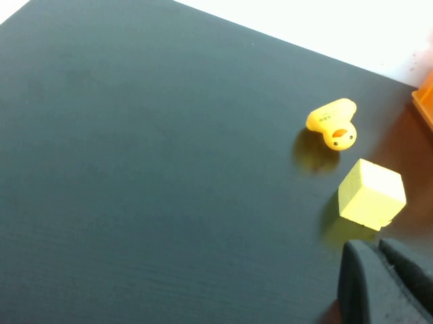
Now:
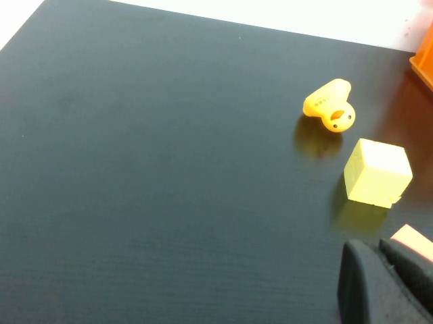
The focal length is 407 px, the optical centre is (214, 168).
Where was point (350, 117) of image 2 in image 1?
[351, 137]
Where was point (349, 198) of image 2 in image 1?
[341, 214]
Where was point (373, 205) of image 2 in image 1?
[362, 225]
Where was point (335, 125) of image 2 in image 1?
[335, 143]
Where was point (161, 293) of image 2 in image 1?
[148, 279]
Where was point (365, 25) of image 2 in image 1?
[373, 52]
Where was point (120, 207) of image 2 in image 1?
[117, 187]
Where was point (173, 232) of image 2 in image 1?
[167, 220]
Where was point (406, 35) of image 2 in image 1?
[411, 69]
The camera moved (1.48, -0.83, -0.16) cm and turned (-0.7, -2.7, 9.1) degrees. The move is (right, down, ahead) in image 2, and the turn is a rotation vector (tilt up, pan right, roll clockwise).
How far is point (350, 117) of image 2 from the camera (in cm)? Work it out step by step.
Same point in image 1: (351, 137)
Lens distortion: small
Corrected for the turn = (351, 137) rotated by (0.7, 2.7, -9.1) degrees = (366, 108)
Parallax in x = 366 - 350 = 16 px
Pixels from centre = 366 - 214 = 152 px
Depth = (focal length * move right - pixels from centre * move ahead) / parallax = (407 * 1.48 - 152 * (-0.16)) / 16 = (602.36 - (-24.32)) / 16 = 626.68 / 16 = 39.2 cm
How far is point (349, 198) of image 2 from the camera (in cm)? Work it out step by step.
Same point in image 1: (341, 214)
Lens distortion: small
Corrected for the turn = (341, 214) rotated by (0.7, 2.7, -9.1) degrees = (368, 187)
Parallax in x = 368 - 349 = 19 px
Pixels from centre = 368 - 214 = 154 px
Depth = (focal length * move right - pixels from centre * move ahead) / parallax = (407 * 1.48 - 154 * (-0.16)) / 19 = (602.36 - (-24.64)) / 19 = 627 / 19 = 33.0 cm
